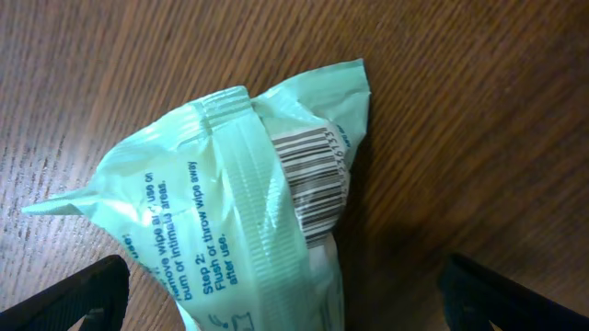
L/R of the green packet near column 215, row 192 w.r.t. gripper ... left
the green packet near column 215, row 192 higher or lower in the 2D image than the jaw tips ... higher
